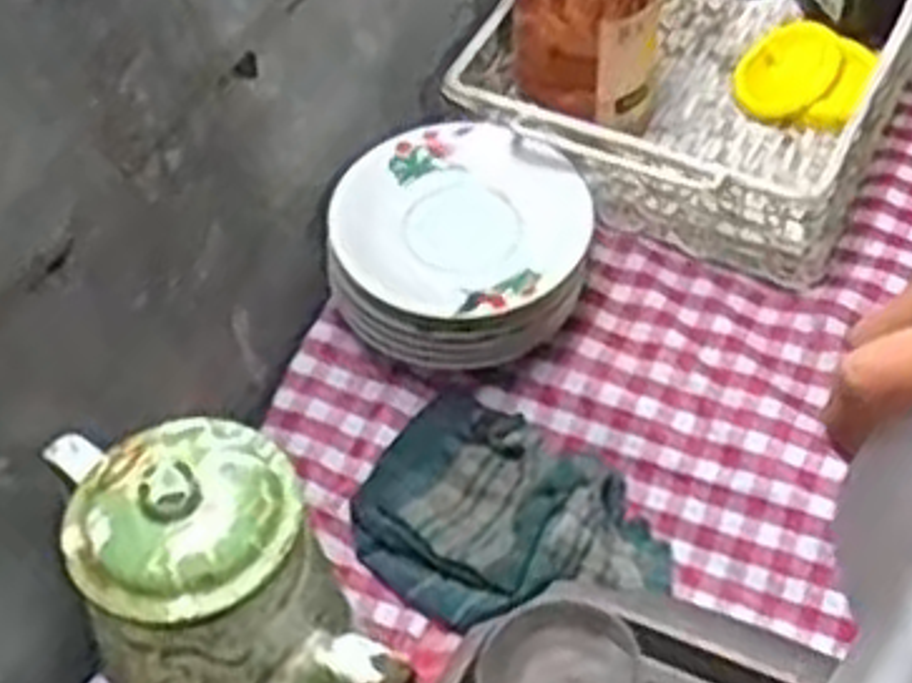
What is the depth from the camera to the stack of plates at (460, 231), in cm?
89.8
